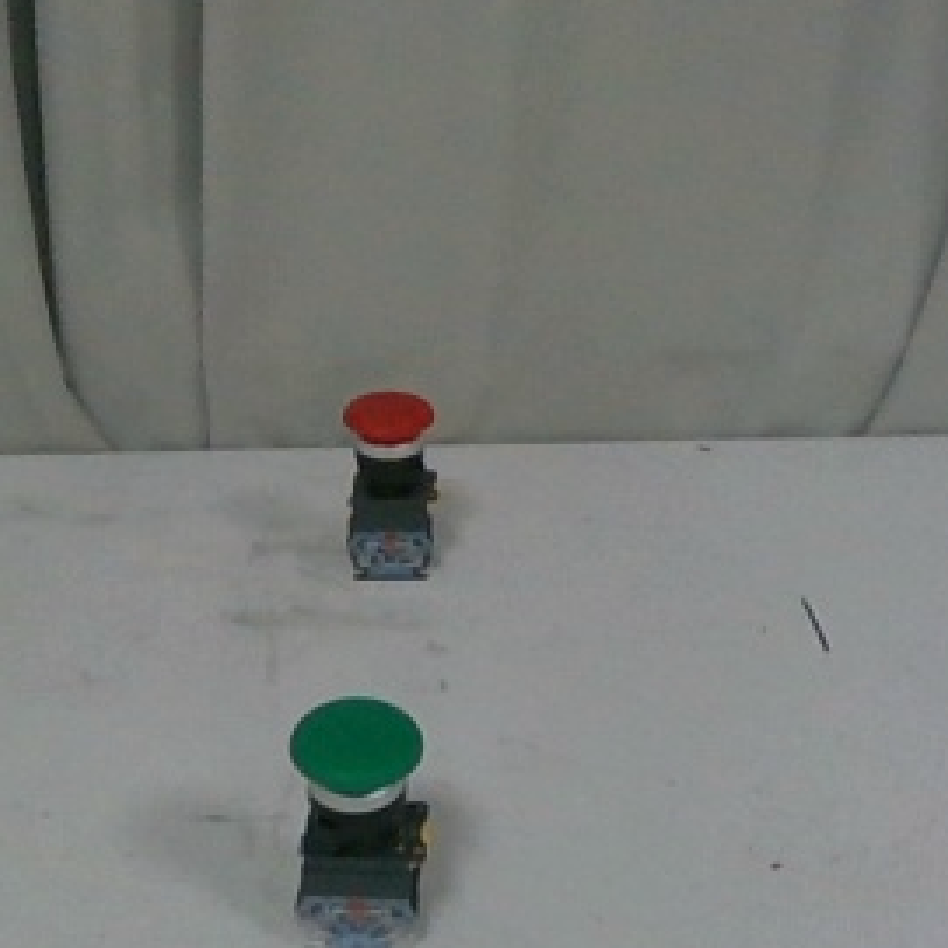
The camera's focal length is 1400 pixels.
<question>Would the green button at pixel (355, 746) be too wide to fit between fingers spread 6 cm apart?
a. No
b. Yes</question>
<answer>a</answer>
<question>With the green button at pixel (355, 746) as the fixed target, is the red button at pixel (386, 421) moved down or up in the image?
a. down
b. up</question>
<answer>a</answer>
